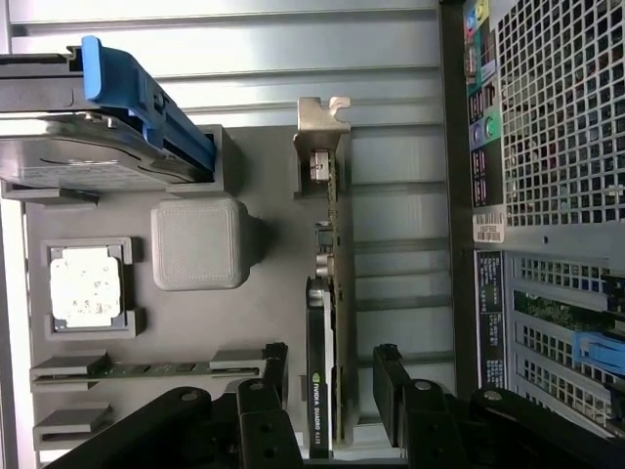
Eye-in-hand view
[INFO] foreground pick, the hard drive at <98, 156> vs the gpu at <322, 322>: The hard drive.
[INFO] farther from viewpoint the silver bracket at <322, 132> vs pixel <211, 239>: The silver bracket at <322, 132>.
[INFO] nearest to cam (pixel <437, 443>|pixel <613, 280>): Pixel <437, 443>.
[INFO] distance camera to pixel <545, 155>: 178 mm.
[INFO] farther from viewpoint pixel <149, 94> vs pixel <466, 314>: Pixel <466, 314>.
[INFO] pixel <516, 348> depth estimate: 241 mm.
